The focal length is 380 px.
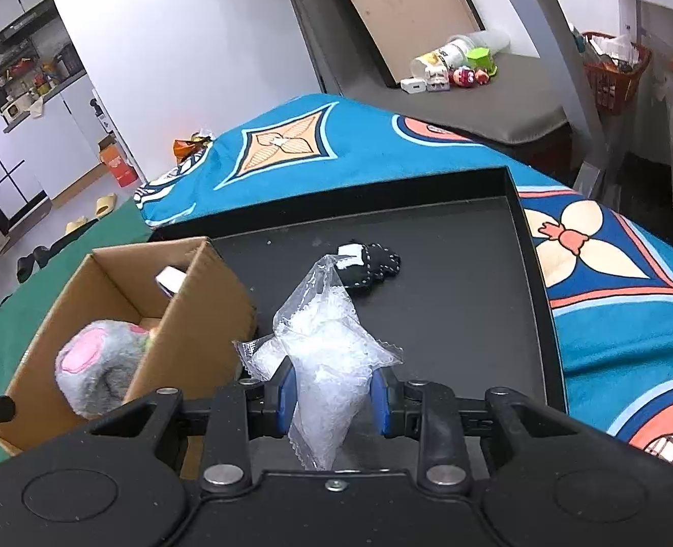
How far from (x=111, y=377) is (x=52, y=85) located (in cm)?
290.7

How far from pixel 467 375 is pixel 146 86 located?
1.573 meters

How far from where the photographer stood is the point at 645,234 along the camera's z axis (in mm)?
252

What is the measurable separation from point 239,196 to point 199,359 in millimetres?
313

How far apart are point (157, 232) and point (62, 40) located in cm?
285.8

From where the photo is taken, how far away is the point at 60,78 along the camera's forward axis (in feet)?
6.301

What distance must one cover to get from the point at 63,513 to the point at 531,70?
0.856 meters

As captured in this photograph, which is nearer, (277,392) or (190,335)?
(277,392)

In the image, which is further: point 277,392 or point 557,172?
point 557,172

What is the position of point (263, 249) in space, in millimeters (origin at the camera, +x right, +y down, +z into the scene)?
(-75, -24, 384)

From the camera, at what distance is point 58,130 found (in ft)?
6.342

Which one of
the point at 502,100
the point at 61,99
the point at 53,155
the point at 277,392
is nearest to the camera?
the point at 277,392

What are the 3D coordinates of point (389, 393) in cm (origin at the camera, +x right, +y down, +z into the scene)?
(1.5, 3.3, 10.1)

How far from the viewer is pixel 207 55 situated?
1.313 m

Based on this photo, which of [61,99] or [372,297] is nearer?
[372,297]

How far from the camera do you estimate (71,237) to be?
1185mm

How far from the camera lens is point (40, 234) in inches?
79.31

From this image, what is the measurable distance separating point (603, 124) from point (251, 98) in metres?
1.431

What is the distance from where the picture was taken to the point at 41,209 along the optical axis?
7.673 feet

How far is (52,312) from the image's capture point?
0.255m

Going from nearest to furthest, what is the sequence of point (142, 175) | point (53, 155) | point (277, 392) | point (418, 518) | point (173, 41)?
point (418, 518) → point (277, 392) → point (173, 41) → point (142, 175) → point (53, 155)

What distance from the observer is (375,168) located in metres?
0.433

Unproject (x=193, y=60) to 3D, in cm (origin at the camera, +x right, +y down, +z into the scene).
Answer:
(-58.6, -87.4, 130.0)
